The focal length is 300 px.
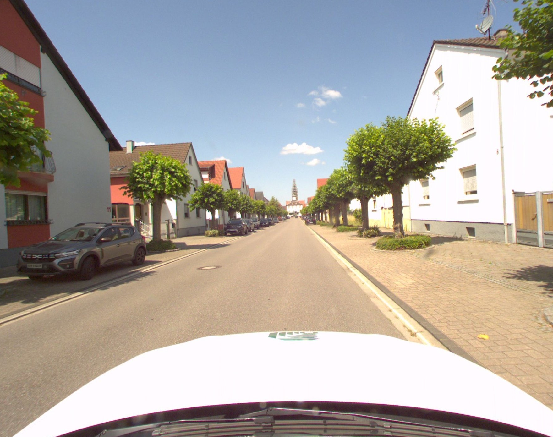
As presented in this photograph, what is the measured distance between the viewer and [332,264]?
9.21 m

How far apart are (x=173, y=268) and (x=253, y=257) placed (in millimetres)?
2921

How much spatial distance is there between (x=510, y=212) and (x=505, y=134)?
105 inches

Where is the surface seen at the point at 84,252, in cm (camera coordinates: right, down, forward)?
(-528, 93, 869)

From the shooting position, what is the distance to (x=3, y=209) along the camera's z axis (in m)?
11.6

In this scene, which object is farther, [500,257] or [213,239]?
[213,239]

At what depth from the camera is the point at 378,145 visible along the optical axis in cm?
1134

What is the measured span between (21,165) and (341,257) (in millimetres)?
9376

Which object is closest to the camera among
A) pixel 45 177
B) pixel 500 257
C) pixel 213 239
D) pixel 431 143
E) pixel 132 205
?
pixel 500 257

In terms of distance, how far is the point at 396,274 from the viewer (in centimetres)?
722

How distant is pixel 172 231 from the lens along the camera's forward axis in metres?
27.3

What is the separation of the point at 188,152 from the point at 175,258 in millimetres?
20446

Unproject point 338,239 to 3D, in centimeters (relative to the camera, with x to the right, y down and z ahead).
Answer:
(379, 126, 1835)

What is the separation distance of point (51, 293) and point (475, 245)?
12.5m

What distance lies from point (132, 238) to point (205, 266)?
10.0 ft

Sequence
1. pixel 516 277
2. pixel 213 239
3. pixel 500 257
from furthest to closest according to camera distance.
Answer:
pixel 213 239, pixel 500 257, pixel 516 277

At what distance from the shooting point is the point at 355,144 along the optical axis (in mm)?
11799

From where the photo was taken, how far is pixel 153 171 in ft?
52.8

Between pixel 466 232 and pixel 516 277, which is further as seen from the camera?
pixel 466 232

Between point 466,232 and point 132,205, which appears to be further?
point 132,205

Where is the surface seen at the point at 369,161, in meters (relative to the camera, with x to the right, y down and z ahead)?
(3.53, -2.13, 11.25)

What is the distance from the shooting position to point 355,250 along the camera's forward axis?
12465mm

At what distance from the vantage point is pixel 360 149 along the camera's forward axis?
1157 cm
